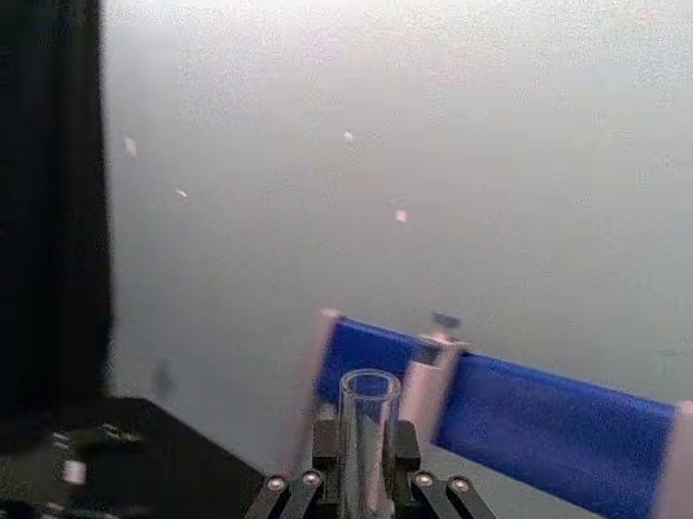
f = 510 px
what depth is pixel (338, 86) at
57.4 centimeters

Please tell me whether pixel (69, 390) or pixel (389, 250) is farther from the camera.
pixel (69, 390)

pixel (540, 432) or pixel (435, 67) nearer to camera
pixel (540, 432)

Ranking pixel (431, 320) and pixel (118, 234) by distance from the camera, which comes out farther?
pixel (118, 234)

